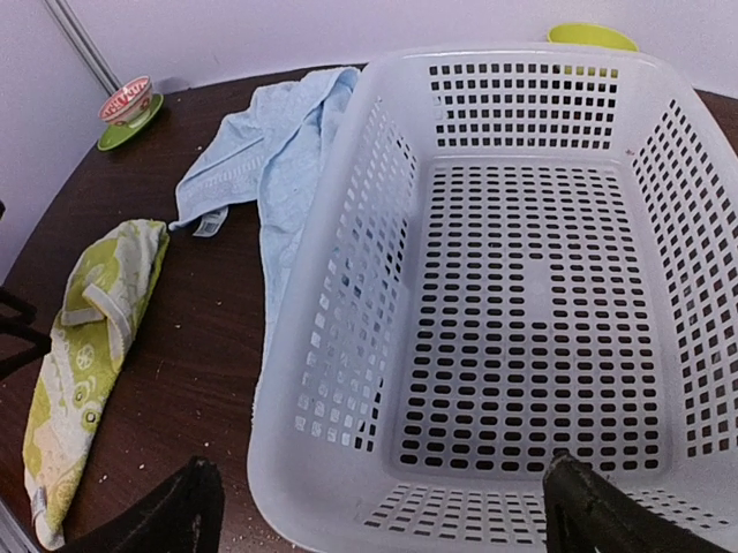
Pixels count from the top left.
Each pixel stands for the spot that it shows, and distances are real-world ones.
<question>How far would I have to move to get from pixel <208, 494> to pixel <226, 286> in a straight line?</question>
<answer>about 10.6 inches</answer>
<question>I need to know: is pixel <507, 96> nearer the camera than pixel <202, 507> is?</question>
<answer>no</answer>
<question>Next: pixel <375, 334> or pixel <226, 286>, which is closer to the camera?</question>
<answer>pixel <375, 334></answer>
<question>For the log: distance between pixel <375, 334> and pixel <123, 93>?</question>
<answer>about 27.0 inches</answer>
<question>depth of pixel <160, 474></question>
<answer>about 10.0 inches</answer>
